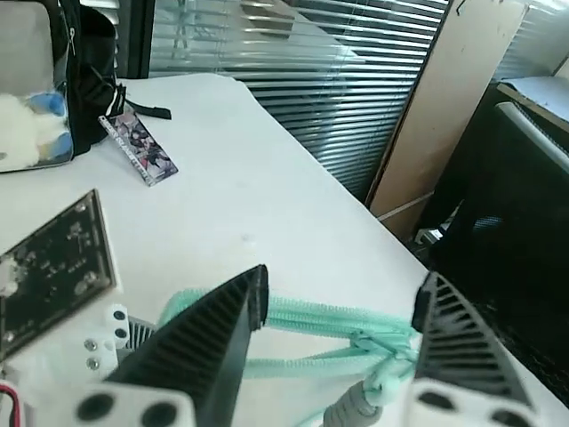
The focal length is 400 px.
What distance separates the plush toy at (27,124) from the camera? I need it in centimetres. 41.1
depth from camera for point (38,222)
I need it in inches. 16.0
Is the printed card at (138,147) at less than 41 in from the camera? Yes
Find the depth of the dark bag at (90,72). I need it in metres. 0.443
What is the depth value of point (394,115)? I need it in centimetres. 119.9
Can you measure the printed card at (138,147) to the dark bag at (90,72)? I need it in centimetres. 9.7
